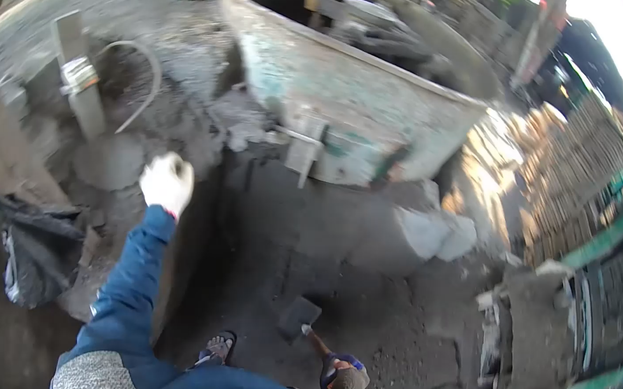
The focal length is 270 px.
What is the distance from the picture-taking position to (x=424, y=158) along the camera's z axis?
3.679 feet

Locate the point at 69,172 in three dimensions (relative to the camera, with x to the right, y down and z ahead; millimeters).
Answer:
(-742, -76, 593)

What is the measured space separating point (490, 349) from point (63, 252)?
7.129 ft

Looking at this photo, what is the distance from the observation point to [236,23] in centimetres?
81.7

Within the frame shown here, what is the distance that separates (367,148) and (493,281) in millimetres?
1544

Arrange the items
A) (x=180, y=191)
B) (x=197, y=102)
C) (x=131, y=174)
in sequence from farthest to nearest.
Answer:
(x=197, y=102) > (x=131, y=174) > (x=180, y=191)

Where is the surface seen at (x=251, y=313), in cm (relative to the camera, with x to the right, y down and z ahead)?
(-33.3, 69.4, 144.1)

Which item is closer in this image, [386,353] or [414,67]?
[414,67]

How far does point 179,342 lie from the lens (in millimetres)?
1131

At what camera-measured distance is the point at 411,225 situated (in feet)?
4.304

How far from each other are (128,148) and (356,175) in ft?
2.816

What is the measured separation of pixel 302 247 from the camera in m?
1.506

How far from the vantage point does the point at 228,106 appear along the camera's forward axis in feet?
3.227

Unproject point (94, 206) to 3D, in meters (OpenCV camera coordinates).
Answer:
(-0.660, 0.034, 0.634)

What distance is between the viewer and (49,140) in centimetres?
47.7

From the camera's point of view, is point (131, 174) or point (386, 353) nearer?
point (131, 174)

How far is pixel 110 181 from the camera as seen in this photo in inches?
25.83

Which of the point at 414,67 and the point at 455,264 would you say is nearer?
the point at 414,67

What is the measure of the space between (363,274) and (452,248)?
574 mm

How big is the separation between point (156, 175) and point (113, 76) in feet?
1.830

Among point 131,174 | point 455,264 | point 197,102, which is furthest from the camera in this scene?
point 455,264

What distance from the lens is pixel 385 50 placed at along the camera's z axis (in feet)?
3.425

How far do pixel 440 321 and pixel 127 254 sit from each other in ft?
5.871
